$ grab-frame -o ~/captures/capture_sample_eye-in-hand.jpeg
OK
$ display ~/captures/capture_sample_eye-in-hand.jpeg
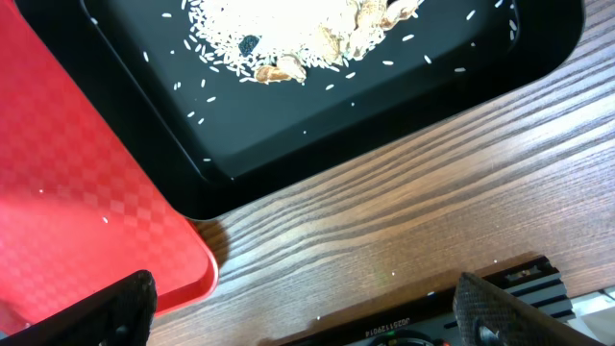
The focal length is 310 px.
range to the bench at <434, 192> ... 24.9 centimeters.
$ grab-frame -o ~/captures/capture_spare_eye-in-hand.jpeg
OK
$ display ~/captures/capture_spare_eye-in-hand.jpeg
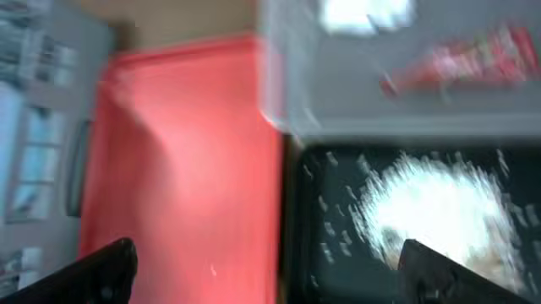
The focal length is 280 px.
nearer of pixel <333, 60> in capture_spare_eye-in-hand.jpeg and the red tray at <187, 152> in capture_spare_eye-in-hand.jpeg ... Pixel <333, 60> in capture_spare_eye-in-hand.jpeg.
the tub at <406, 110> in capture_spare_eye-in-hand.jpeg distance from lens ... 29.0 centimeters.
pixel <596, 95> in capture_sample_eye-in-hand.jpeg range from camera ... 20.7 centimeters.
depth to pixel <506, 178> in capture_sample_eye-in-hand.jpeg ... 23.8 centimeters.
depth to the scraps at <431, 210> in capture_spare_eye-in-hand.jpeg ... 26.9 centimeters.
